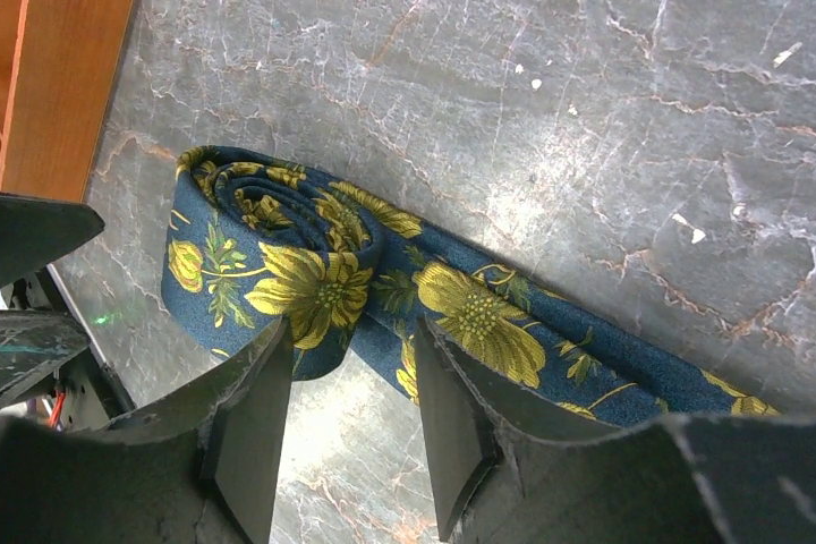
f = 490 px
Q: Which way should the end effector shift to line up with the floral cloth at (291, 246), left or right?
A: Left.
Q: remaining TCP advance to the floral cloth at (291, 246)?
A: About 1 centimeter.
